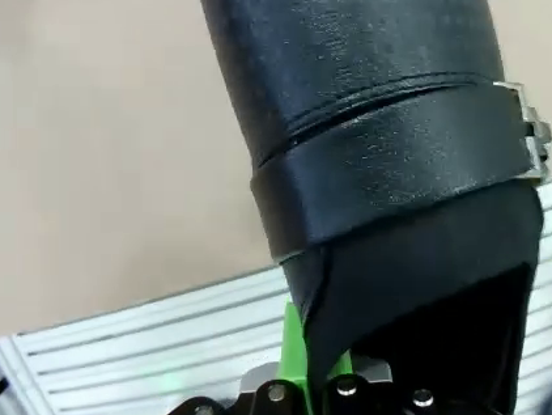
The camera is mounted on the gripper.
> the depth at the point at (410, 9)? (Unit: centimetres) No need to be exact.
8 cm.
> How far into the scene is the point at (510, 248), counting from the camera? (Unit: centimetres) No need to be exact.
9 cm.
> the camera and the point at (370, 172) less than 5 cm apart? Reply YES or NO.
NO.
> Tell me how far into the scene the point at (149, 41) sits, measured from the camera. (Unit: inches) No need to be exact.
13 in.
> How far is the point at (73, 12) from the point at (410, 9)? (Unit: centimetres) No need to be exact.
31 cm.
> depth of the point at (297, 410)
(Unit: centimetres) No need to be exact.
10 cm.
